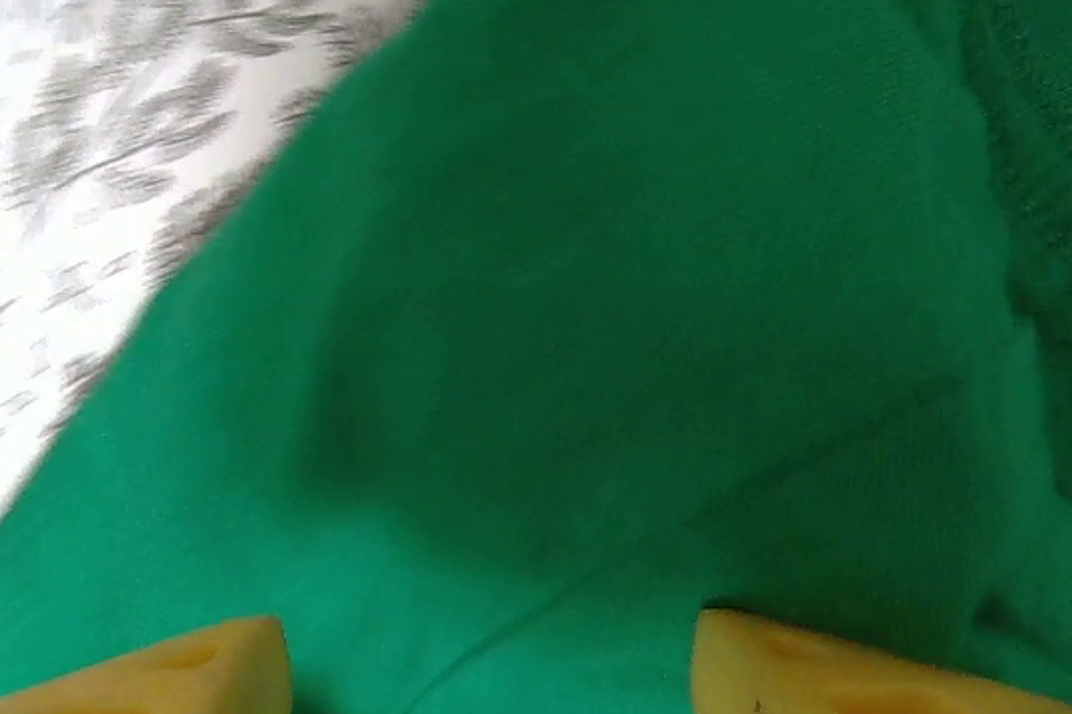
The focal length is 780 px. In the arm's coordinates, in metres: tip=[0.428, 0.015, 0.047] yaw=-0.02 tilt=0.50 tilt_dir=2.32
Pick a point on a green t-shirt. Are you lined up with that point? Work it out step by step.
Green t-shirt: pixel (677, 283)
Spot straight below the gripper: (532, 595)
Error right in the image ≈ 0.019 m
Error up in the image ≈ 0.043 m
Image right, in the arm's axes = (cos(yaw), sin(yaw)) = (cos(-0.02), sin(-0.02)) = (1.000, -0.020)
Image up, in the arm's axes = (-sin(yaw), cos(yaw)) = (0.020, 1.000)
Move = error right × image right + error up × image up = 0.019 × (1.000, -0.020) + 0.043 × (0.020, 1.000) = (0.020, 0.043) m
New position = tip + move = (0.428, 0.015) + (0.020, 0.043) = (0.448, 0.058) m
Distance to move = √(0.020² + 0.043²) = 0.047 m
Lined up (within 0.02 m)? 0.047 ≥ 0.02, so no
